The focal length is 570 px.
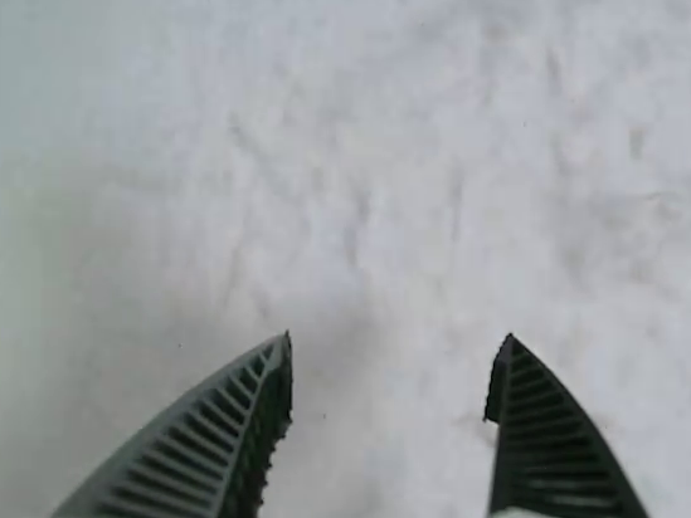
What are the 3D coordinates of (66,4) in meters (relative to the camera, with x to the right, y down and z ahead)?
(-0.117, -0.106, 0.232)

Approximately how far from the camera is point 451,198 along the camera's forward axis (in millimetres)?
184

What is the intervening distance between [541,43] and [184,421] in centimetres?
16.7

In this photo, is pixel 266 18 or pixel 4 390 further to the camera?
pixel 266 18

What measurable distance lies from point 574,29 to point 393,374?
0.128 metres

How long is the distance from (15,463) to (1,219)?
0.089 meters

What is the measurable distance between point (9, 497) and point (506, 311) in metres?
0.170

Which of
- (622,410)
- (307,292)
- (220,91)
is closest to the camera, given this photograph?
(622,410)

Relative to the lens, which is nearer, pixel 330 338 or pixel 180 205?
pixel 330 338

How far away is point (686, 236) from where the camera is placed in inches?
6.66

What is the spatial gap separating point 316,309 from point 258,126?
0.071 m

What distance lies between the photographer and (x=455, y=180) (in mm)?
185

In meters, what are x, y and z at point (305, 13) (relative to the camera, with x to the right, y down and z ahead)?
(-0.015, -0.092, 0.211)

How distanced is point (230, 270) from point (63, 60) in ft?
0.387

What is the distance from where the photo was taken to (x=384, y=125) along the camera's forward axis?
194 mm

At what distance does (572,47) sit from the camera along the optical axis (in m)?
0.190

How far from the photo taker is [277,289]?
0.186 m

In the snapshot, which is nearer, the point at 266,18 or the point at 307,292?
the point at 307,292

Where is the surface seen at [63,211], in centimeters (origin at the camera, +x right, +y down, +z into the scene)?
(-10.4, -1.7, 20.7)

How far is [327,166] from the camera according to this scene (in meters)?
0.194

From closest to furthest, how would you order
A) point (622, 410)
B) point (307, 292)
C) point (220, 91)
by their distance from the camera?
point (622, 410) → point (307, 292) → point (220, 91)

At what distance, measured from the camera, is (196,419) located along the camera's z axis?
0.315ft

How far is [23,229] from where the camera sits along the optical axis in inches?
8.19
